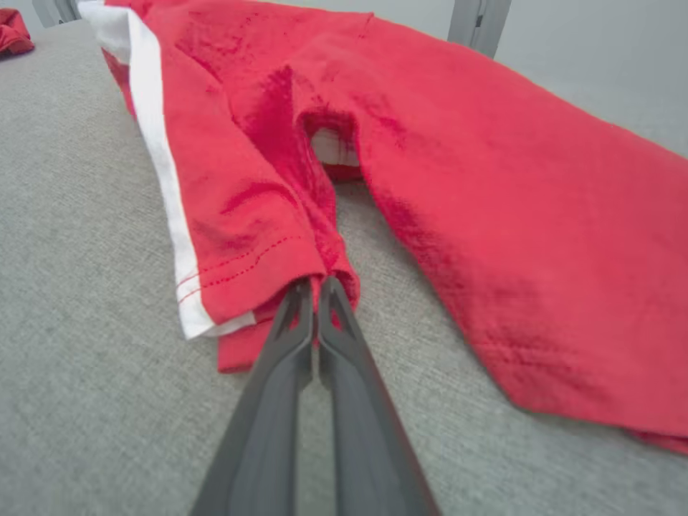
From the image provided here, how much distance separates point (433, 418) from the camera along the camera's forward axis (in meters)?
0.110

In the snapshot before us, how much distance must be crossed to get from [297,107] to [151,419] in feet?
0.411

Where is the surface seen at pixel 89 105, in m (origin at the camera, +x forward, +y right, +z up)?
(0.233, -0.183, 0.110)

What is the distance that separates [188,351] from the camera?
12.0 centimetres

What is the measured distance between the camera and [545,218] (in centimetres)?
13.8

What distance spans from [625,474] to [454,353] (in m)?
0.054

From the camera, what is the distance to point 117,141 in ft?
0.659

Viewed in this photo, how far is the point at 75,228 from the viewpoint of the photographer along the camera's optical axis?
0.514 ft

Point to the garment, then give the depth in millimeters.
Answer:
(489, 201), 140 millimeters

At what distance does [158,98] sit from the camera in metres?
0.116

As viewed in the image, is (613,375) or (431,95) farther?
(431,95)

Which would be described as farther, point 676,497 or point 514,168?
point 514,168

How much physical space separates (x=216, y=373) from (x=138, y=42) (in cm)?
12.5

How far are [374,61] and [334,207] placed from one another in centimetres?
7.7

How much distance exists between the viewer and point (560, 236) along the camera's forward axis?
0.436 ft

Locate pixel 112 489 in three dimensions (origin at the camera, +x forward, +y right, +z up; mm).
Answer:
(96, -68, -69)

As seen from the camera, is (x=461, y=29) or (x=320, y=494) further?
(x=461, y=29)

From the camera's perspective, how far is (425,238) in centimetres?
13.4
